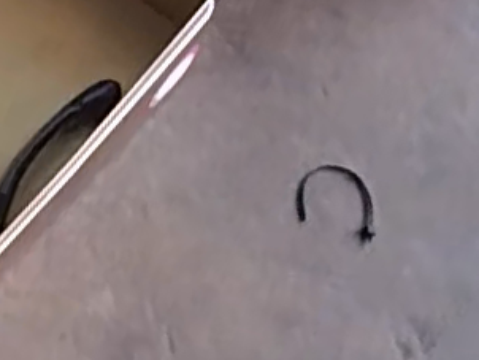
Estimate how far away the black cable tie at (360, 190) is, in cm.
51.6
